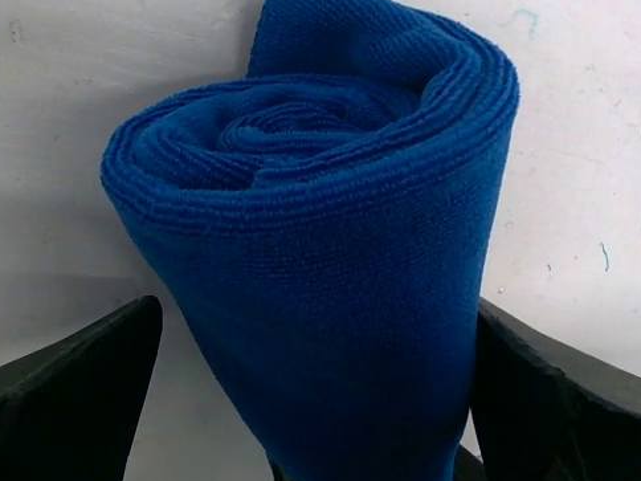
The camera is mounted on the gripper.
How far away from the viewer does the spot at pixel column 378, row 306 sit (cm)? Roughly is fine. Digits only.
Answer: 8
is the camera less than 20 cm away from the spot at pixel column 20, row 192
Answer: Yes.
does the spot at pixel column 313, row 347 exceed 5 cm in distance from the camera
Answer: Yes.
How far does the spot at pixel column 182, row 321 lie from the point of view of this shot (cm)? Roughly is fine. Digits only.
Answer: 17
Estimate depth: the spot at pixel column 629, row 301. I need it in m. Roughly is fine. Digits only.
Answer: 0.31
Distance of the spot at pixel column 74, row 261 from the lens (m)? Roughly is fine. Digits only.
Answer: 0.15
